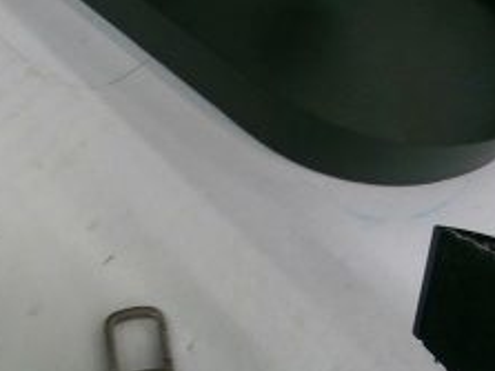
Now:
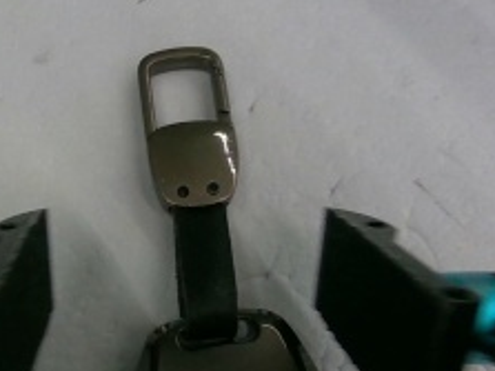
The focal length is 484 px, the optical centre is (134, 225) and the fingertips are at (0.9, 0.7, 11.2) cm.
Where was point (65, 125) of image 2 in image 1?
[51, 367]
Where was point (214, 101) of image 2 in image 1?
[161, 349]
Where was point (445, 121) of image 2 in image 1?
[329, 352]
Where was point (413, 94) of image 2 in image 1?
[306, 331]
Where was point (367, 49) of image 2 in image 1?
[271, 297]
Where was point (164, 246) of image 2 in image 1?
out of view
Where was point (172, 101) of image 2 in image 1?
[130, 345]
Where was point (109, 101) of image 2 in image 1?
[84, 347]
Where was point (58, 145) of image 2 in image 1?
out of view
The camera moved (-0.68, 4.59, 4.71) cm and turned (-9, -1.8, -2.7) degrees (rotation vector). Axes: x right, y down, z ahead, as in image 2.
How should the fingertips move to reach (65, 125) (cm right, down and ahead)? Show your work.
In image 1: (51, 367)
Lens distortion: small
With the camera's turn undone = (51, 367) rotated by (9, 1.8, 2.7) degrees = (64, 283)
Shift in y = 283 − 125 = 158 px
Pixels from centre = 283 − 225 = 58 px
Depth = (focal length × move down − pixels from centre × move ahead) / shift = (484 × 4.59 − 58 × 4.71) / 158 = (2221.56 − 273.18) / 158 = 1948.38 / 158 = 12.3 cm
Right of the camera = (x − centre x) × depth / focal length = (65 − 134) × 12.3 / 484 = -1.8 cm
Down from the camera = (y − centre y) × depth / focal length = (125 − 225) × 12.3 / 484 = -2.5 cm
From the fingertips = (right, down, depth) − fingertips = (-1.8, -2.5, 12.3) − (0.9, 0.7, 11.2) = (-2.7, -3.2, 1.1) cm
If I closed now, would that point be between the fingertips? no
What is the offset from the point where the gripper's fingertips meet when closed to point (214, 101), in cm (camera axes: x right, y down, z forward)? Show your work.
In image 1: (161, 349)
Lens distortion: small
With the camera's turn undone = (161, 349) rotated by (9, 1.8, 2.7) degrees = (171, 272)
Shift in y = 272 − 101 = 171 px
Pixels from centre = 272 − 225 = 47 px
Depth = (focal length × move down − pixels from centre × move ahead) / shift = (484 × 4.59 − 47 × 4.71) / 171 = (2221.56 − 221.37) / 171 = 2000.19 / 171 = 11.7 cm
Right of the camera = (x − centre x) × depth / focal length = (214 − 134) × 11.7 / 484 = 1.9 cm
Down from the camera = (y − centre y) × depth / focal length = (101 − 225) × 11.7 / 484 = -3.0 cm
From the fingertips = (right, down, depth) − fingertips = (1.9, -3.0, 11.7) − (0.9, 0.7, 11.2) = (1.0, -3.7, 0.5) cm
If I closed now, would that point be between the fingertips? no
